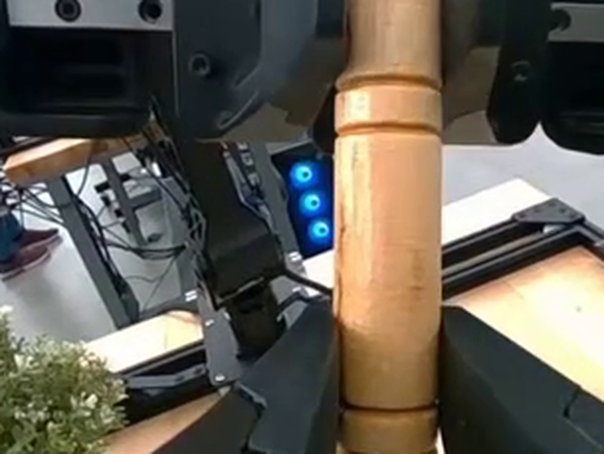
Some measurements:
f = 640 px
[request] Please report the distance between the lens and the spot at pixel (569, 393).
[1] 0.145 metres
[2] 0.072 metres
[reply] [2]
[request] From where this photo was taken, how far away is the spot at pixel (333, 441)?
[1] 0.088 metres
[2] 0.322 metres
[3] 0.169 metres
[reply] [1]
[request] Ranking the spot at pixel (337, 349) and the spot at pixel (307, 175) by distance from the camera, which comes out farther?
[1] the spot at pixel (337, 349)
[2] the spot at pixel (307, 175)
[reply] [2]
[request] Where along the depth axis is the spot at pixel (492, 375), counting from the camera?
[1] 0.078 metres
[2] 0.128 metres
[reply] [1]
[request] Which is closer to where the photo was taken from, the spot at pixel (593, 379) or the spot at pixel (583, 304)?
[1] the spot at pixel (593, 379)
[2] the spot at pixel (583, 304)
[reply] [1]
[request] Checking: how far is the spot at pixel (337, 349) from the spot at pixel (333, 441)?
[reply] 0.013 metres
[request] Estimate how far the spot at pixel (583, 304) lies from the spot at pixel (593, 379) in the physical scene.
[1] 0.067 metres
[2] 0.104 metres
[3] 0.043 metres
[reply] [2]
